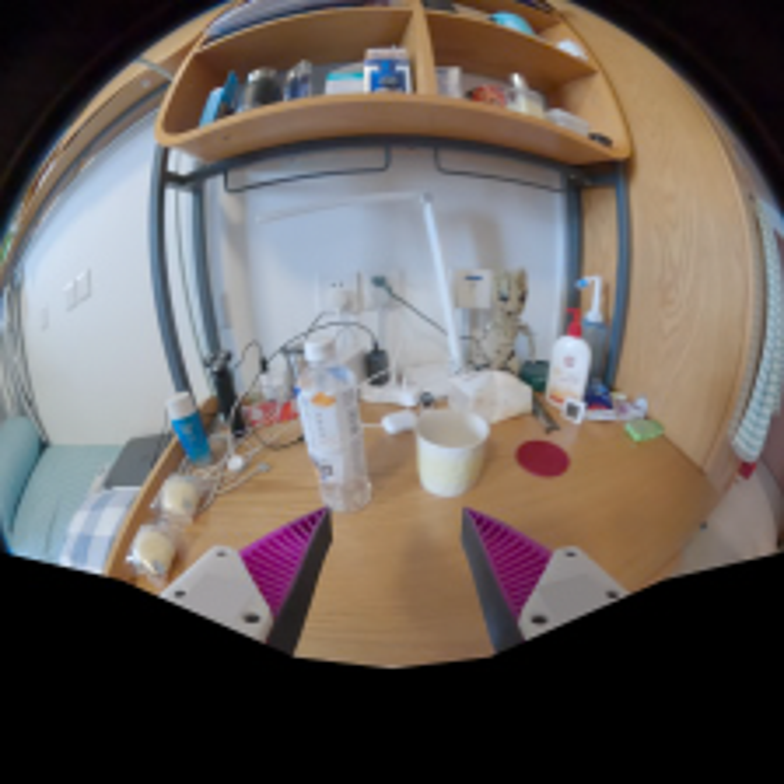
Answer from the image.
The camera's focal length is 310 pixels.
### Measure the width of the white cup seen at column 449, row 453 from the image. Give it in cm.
8.5

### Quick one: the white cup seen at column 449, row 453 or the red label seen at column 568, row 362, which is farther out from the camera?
red label

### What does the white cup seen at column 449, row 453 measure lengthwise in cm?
12.0

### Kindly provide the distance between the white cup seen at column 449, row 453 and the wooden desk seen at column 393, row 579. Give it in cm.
16.5

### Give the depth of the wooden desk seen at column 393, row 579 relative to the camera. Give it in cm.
29.2

